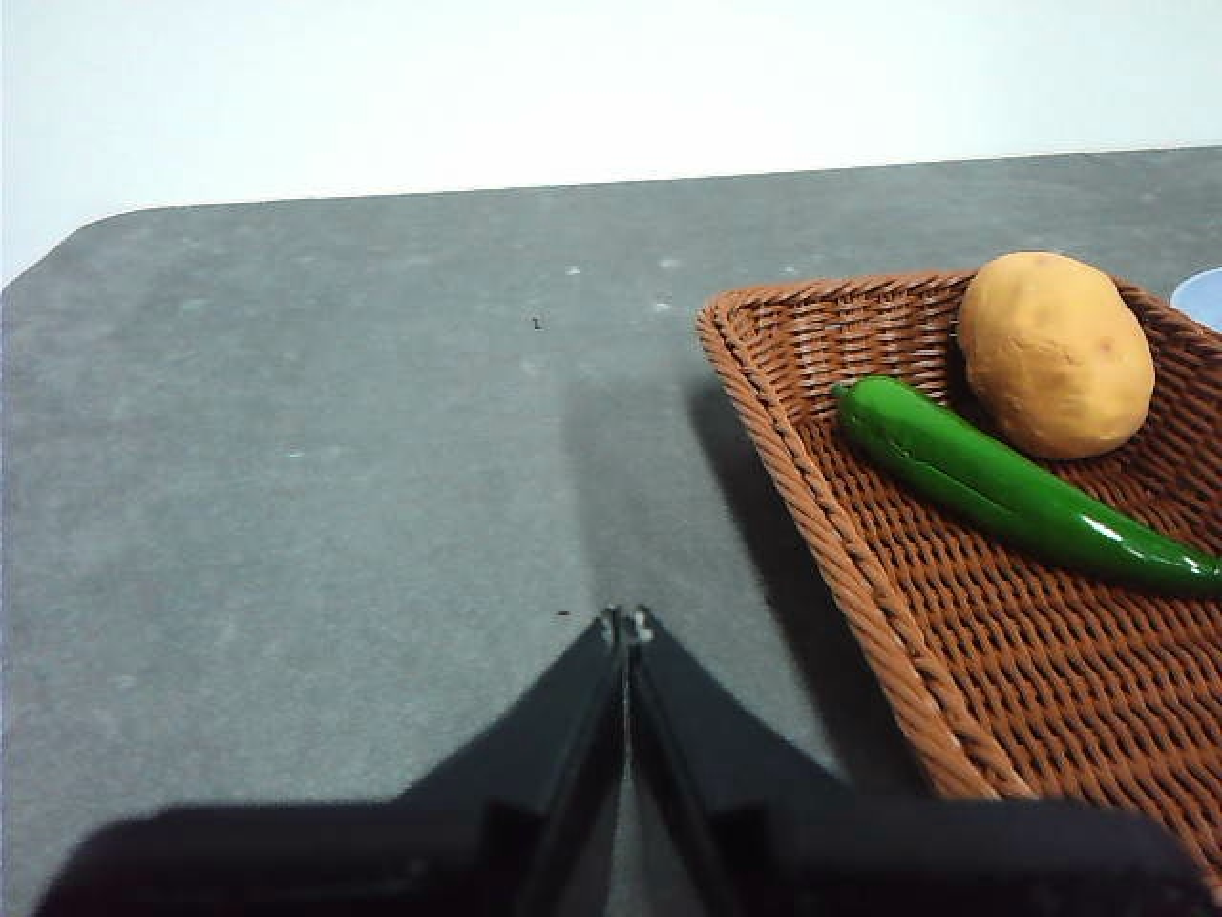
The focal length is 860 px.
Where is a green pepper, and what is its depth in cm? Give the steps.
Position in the image: (995, 480)
Edges: (1000, 540), (1040, 466)
Size in the image = √((1040 − 1000)² + (540 − 466)²) = 84 px
Real size ≈ 2.9 cm
Distance from the camera = focal length × real size / size in the image = 860 × 2.9 / 84 = 29.7 cm
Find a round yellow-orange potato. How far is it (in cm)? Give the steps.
Position in the image: (1054, 352)
Edges: (1004, 256), (1104, 454)
Size in the image = √((1104 − 1004)² + (454 − 256)²) = 222 px
Real size ≈ 9.1 cm
Distance from the camera = focal length × real size / size in the image = 860 × 9.1 / 222 = 35.3 cm
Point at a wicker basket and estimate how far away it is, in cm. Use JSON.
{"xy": [858, 574], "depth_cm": 22.3}
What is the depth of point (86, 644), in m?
0.30
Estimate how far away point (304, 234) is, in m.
0.65
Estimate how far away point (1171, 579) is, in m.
0.28
